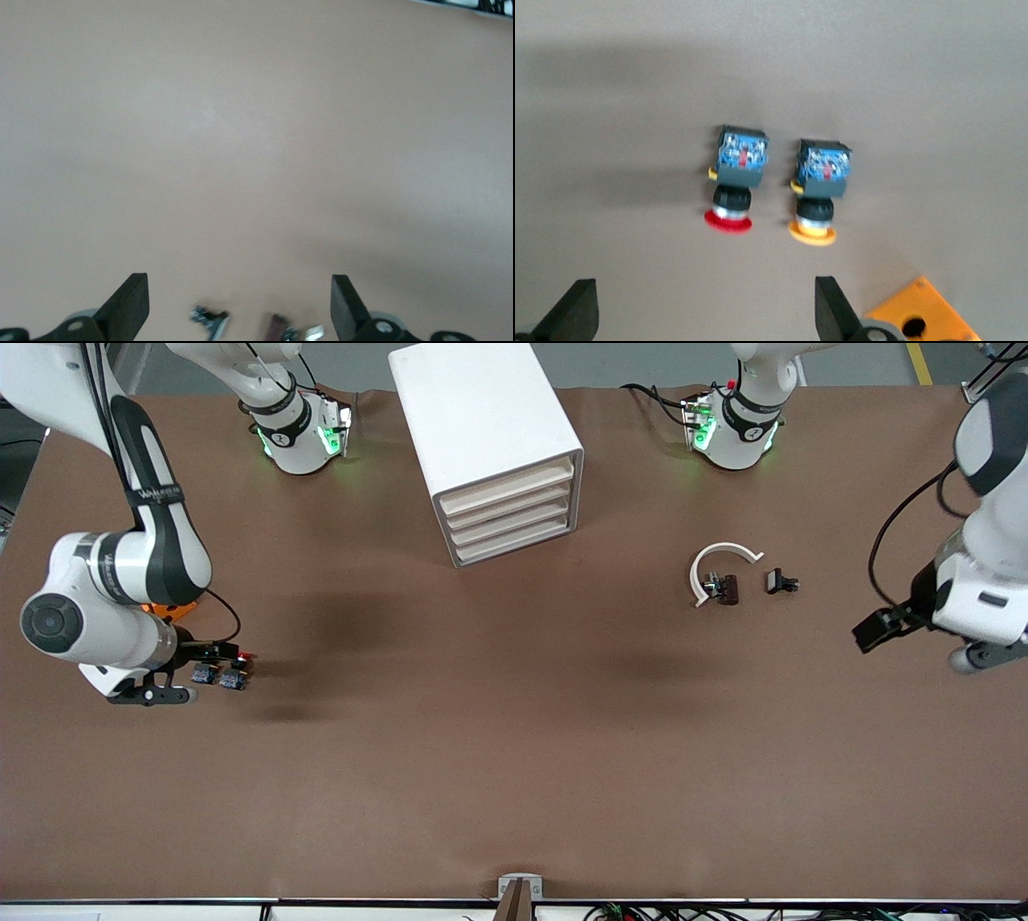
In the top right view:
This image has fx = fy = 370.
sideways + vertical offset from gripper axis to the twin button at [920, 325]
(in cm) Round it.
You'd go 17 centimeters right and 10 centimeters down.

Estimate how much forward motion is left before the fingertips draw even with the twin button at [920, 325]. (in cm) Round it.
Close to 13 centimeters.

